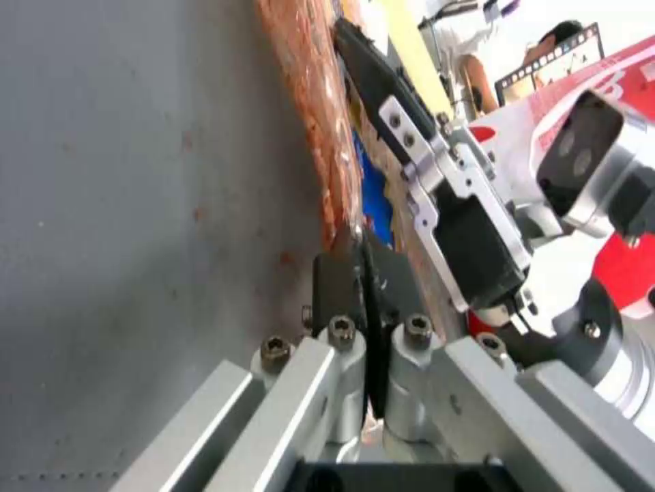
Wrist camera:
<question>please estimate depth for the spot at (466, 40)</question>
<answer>1.95 m from the camera.</answer>
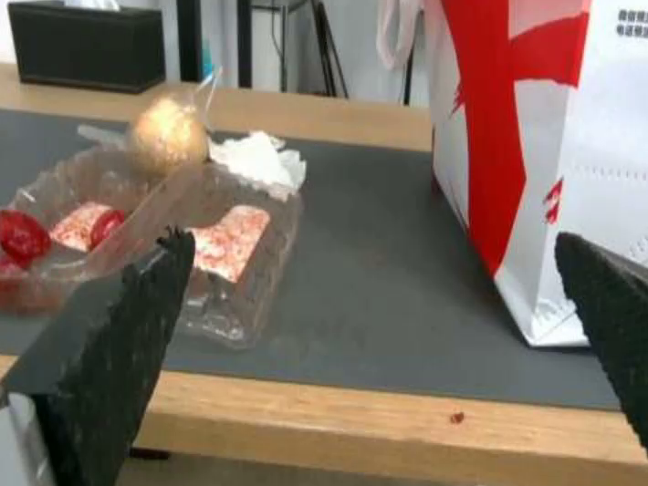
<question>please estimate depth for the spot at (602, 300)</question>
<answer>0.10 m from the camera.</answer>
